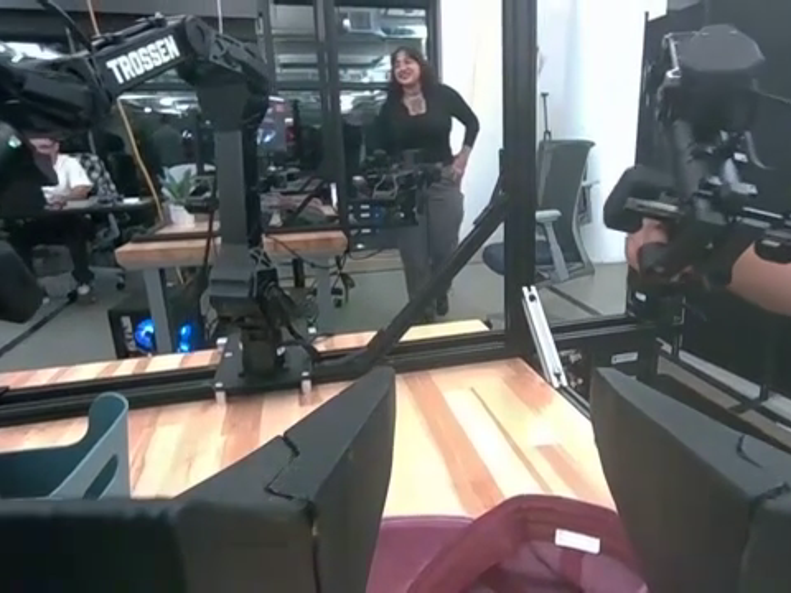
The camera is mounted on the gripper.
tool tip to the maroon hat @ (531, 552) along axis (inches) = 7.7
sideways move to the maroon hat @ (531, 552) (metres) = right by 0.048
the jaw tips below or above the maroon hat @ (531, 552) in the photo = above
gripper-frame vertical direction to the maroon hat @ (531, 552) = down
